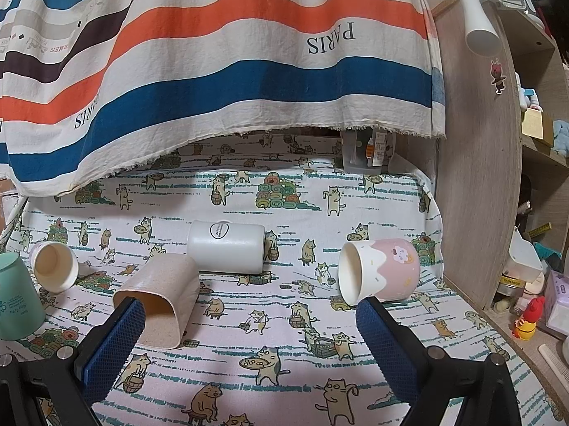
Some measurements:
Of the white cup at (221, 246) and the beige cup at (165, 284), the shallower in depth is the beige cup.
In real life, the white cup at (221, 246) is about 110 mm long.
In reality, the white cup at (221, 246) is 75 mm wide.
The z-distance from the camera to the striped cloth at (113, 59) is 303 mm.
